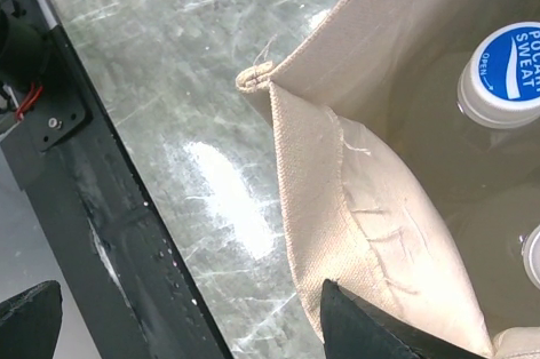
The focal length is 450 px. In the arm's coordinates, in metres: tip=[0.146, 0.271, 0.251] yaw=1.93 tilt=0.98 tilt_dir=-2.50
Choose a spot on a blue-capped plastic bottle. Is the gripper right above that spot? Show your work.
Blue-capped plastic bottle: at (482, 118)
Spot straight below the gripper: (313, 271)
Offset right in the picture ≈ 0.093 m
Offset up in the picture ≈ 0.061 m
Picture right, in the arm's axes = (cos(yaw), sin(yaw)) = (cos(1.93), sin(1.93)) = (-0.352, 0.936)
Picture up, in the arm's axes = (-sin(yaw), cos(yaw)) = (-0.936, -0.352)
Move = offset right × picture right + offset up × picture up = 0.093 × (-0.352, 0.936) + 0.061 × (-0.936, -0.352) = (-0.090, 0.066) m
New position = tip + move = (0.146, 0.271) + (-0.090, 0.066) = (0.056, 0.337) m
Length of the move = √((-0.090)² + 0.066²) = 0.112 m
Lined up (within 0.02 m)? 0.112 ≥ 0.02, so no
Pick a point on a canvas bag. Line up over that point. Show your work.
Canvas bag: at (364, 229)
Spot straight below the gripper: (313, 271)
Offset right in the picture ≈ 0.055 m
Offset up in the picture ≈ 0.020 m
Picture right, in the arm's axes = (cos(yaw), sin(yaw)) = (cos(1.93), sin(1.93)) = (-0.352, 0.936)
Picture up, in the arm's axes = (-sin(yaw), cos(yaw)) = (-0.936, -0.352)
Move = offset right × picture right + offset up × picture up = 0.055 × (-0.352, 0.936) + 0.020 × (-0.936, -0.352) = (-0.038, 0.044) m
New position = tip + move = (0.146, 0.271) + (-0.038, 0.044) = (0.108, 0.315) m
Length of the move = √((-0.038)² + 0.044²) = 0.058 m
Lined up before moving (within 0.02 m)? 0.058 ≥ 0.02, so no
